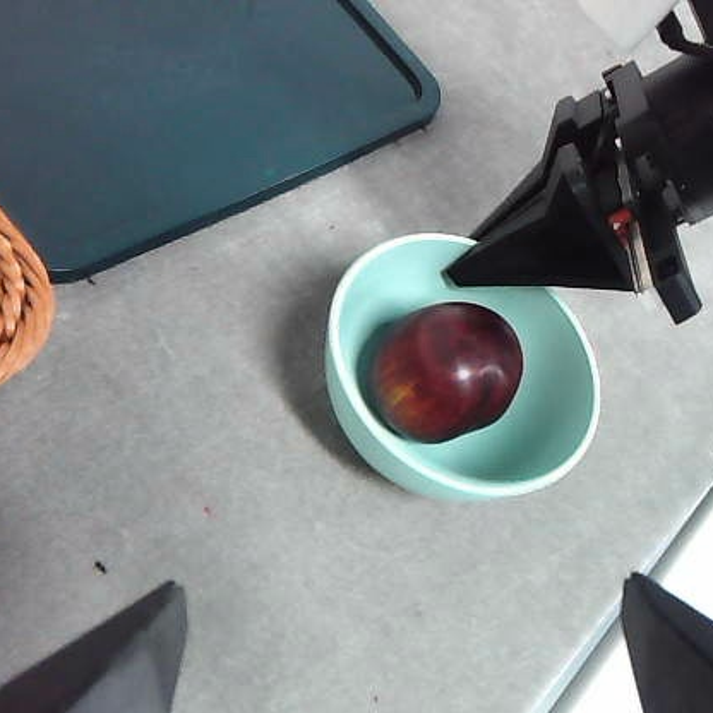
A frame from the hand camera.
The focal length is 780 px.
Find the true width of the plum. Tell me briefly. Around 0.065 meters, I'd say.
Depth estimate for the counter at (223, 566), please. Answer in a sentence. It's roughly 0.297 meters from the lens.
